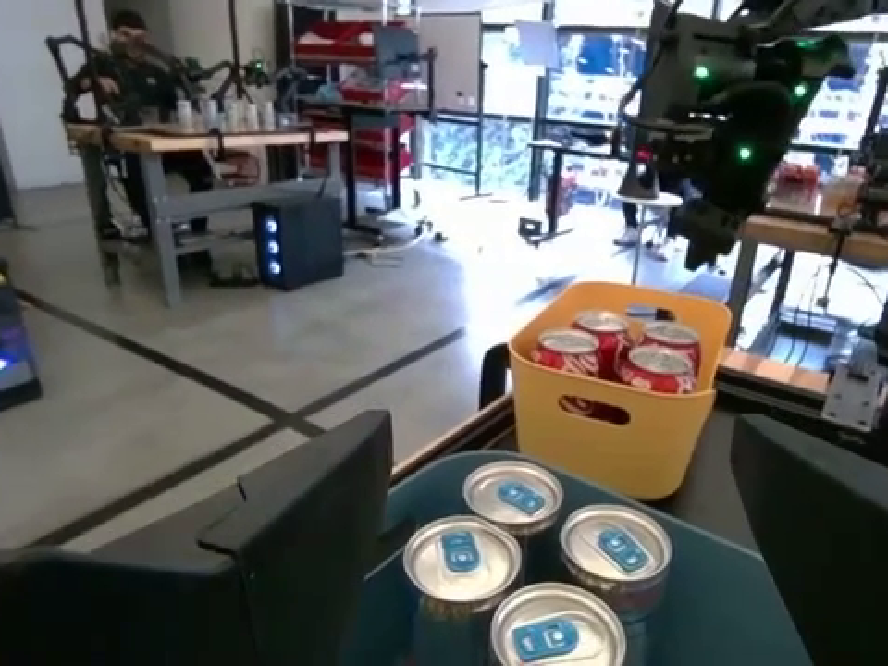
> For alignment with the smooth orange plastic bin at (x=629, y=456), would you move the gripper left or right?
I'd say right.
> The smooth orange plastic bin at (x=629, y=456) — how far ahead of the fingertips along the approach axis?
13.4 in along the approach axis.
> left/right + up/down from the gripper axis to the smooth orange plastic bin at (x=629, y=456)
Move the gripper 3.5 in right and 8.2 in down.
